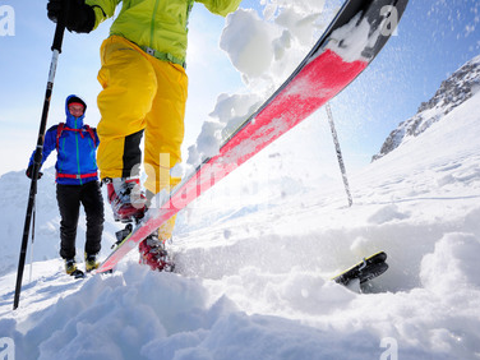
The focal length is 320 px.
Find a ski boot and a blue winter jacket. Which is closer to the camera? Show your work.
Ski boot: at (125, 199), depth: about 163.7 cm
Blue winter jacket: at (72, 151), depth: about 305.1 cm
Comparison: 163.7 < 305.1
Closer to the camera: ski boot
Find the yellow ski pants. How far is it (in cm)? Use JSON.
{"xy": [138, 112], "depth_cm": 157.9}
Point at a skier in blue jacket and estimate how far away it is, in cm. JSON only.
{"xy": [75, 183], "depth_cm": 303.9}
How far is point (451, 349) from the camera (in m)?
0.780
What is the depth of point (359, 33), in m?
1.241
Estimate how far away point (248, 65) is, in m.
1.780
